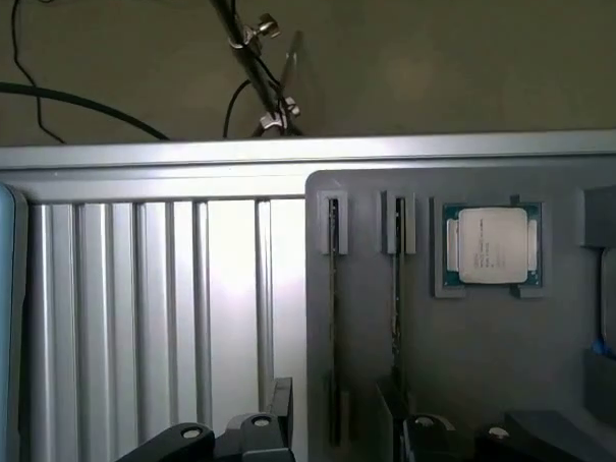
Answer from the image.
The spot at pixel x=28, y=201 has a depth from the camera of 0.253 m.
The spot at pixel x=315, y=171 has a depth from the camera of 0.241 m.
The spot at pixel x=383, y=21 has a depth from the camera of 1.106 m.
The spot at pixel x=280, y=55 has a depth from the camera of 1.107 m.
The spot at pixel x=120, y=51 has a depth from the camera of 1.129 m.
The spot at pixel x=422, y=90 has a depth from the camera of 1.096 m.
